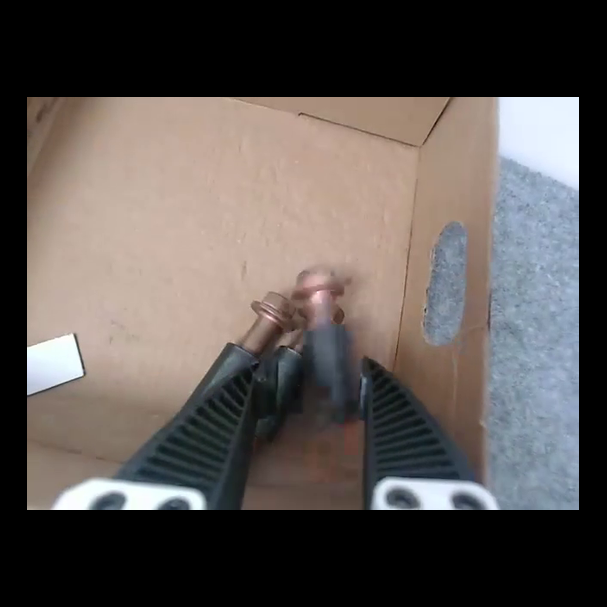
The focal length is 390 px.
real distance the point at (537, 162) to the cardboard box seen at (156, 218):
20 cm
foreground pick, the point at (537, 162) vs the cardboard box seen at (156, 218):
the cardboard box seen at (156, 218)
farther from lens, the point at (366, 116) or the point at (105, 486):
the point at (366, 116)
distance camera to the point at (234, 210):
18 cm
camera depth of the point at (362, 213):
18 cm
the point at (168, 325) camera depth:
16 cm
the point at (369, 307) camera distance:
17 cm
